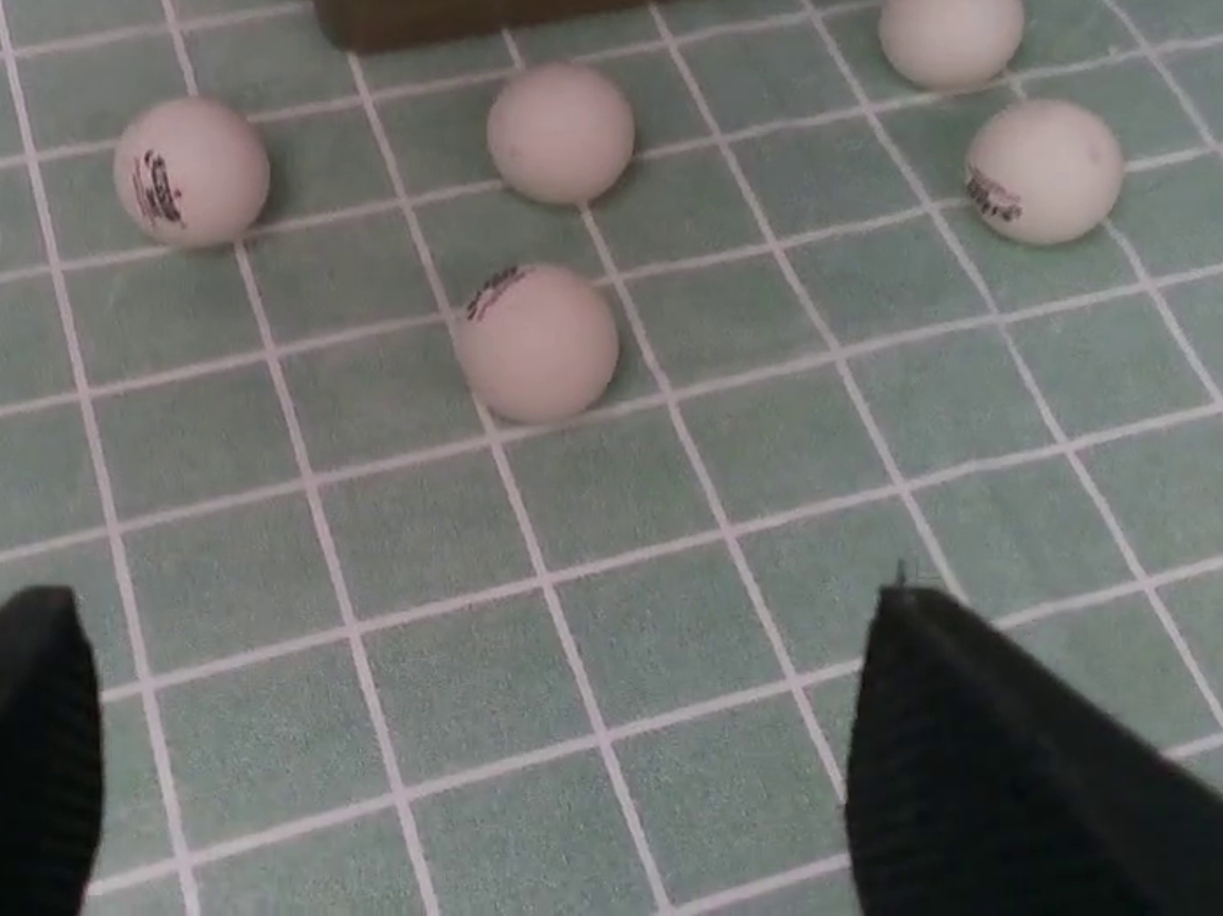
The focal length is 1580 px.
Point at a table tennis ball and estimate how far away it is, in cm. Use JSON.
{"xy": [536, 325], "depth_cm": 37.5}
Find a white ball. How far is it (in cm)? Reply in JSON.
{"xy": [193, 155], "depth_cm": 39.5}
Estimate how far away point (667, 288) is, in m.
0.428
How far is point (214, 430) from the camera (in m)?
0.393
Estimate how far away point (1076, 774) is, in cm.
8.8
